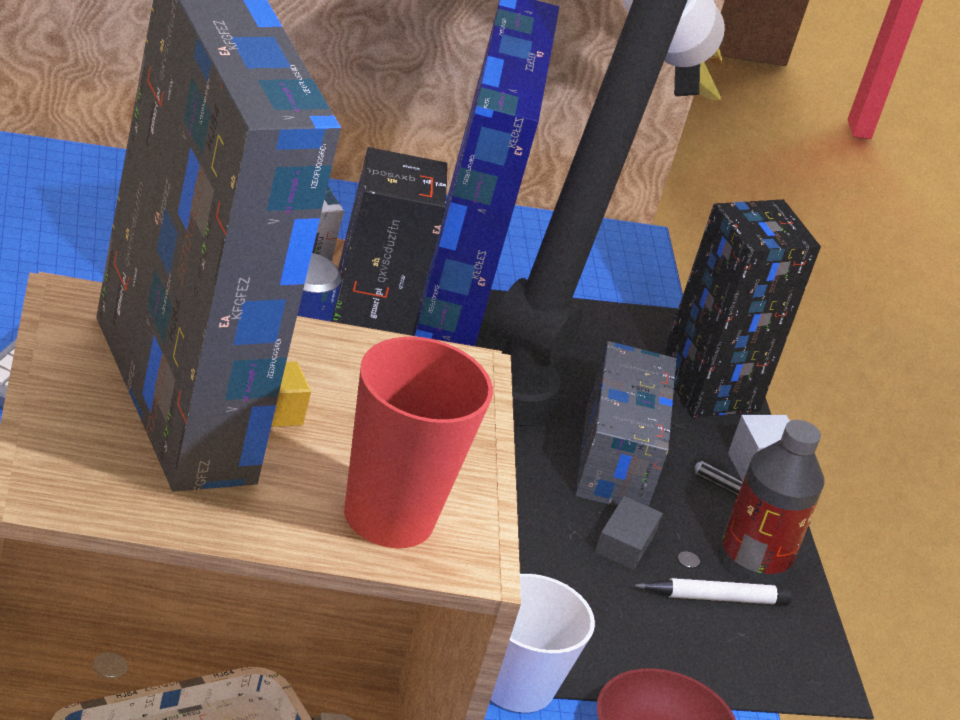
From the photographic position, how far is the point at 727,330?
2426 millimetres

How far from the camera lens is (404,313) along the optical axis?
7.638 feet

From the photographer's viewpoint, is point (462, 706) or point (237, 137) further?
point (462, 706)

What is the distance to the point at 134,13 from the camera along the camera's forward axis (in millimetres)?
2630

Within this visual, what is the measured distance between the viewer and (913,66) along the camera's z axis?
4.80m

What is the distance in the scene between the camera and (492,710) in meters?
2.13

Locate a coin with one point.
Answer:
(110, 665)

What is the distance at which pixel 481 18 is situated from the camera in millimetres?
2664

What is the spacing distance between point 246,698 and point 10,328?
0.47 meters

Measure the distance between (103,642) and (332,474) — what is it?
1.216ft

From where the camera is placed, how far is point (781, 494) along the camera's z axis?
225.9 centimetres

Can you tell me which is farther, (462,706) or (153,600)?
(153,600)

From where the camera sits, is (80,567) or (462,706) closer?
(462,706)

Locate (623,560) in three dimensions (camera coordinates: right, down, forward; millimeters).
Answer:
(119, 167, 2298)

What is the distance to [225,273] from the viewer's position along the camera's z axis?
1638mm

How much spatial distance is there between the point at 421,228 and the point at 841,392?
5.911ft

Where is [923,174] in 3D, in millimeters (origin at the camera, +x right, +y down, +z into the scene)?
(725, -303, 4518)

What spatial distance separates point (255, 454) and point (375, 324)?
600 mm
